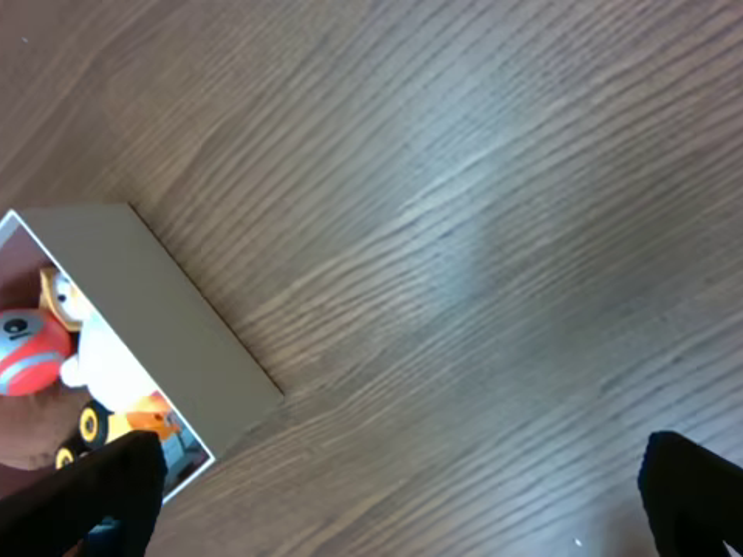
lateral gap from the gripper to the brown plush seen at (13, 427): left by 10.6 inches
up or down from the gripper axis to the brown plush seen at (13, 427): down
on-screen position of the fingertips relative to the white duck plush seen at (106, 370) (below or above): below
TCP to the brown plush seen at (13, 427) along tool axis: 7.9 inches
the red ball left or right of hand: left
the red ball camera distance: 12.8 inches
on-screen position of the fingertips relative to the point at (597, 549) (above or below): above
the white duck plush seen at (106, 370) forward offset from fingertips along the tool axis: 7.8 inches
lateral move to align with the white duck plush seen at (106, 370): left by 7.5 inches
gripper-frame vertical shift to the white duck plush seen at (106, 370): down by 4.8 inches
